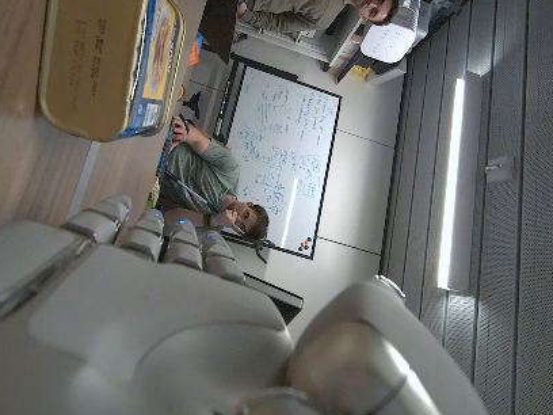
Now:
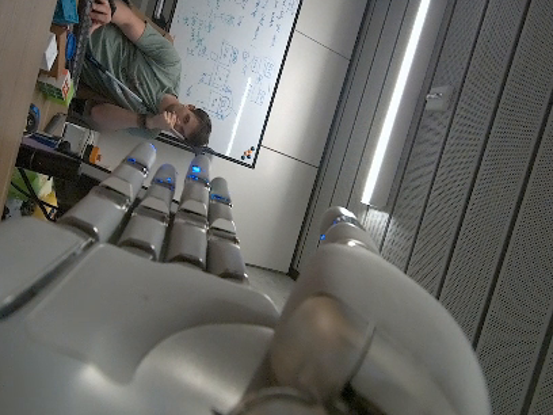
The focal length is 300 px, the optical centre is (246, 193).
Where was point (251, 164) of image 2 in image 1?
[309, 255]
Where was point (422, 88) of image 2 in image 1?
[478, 163]
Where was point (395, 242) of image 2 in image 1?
[490, 331]
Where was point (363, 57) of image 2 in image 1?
[408, 143]
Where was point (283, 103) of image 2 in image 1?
[335, 194]
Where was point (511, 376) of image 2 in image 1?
out of view
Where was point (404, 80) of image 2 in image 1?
[456, 157]
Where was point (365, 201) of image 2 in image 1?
[442, 285]
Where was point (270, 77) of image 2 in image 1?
[318, 172]
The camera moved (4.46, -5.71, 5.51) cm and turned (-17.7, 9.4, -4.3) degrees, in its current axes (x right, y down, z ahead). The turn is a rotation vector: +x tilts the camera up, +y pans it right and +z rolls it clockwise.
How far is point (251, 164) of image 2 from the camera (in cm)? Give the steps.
Match in image 1: (309, 255)
Lens distortion: small
Without the rotation = (309, 255) rotated by (17.7, -9.4, 4.3) degrees = (257, 163)
Shift in x = 257 − 251 = 6 px, too small to triangulate
Depth ≈ 203.5 cm
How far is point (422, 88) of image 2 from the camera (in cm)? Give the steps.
Match in image 1: (478, 163)
Lens distortion: small, but non-square pixels can throw off triangulation
Depth ≈ 171.1 cm
